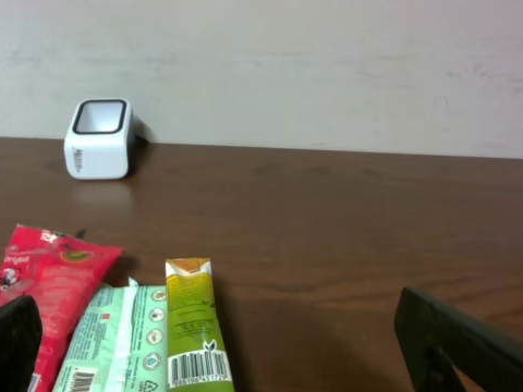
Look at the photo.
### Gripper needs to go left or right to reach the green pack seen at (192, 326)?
left

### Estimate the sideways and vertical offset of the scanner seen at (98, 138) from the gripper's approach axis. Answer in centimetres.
left by 15.9 centimetres; down by 6.1 centimetres

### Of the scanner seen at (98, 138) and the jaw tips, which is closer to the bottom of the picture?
the jaw tips

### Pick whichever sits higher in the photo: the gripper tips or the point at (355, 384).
the gripper tips

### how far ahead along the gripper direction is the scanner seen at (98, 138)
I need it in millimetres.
403 millimetres

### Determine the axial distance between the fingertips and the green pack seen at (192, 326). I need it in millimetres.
96 millimetres

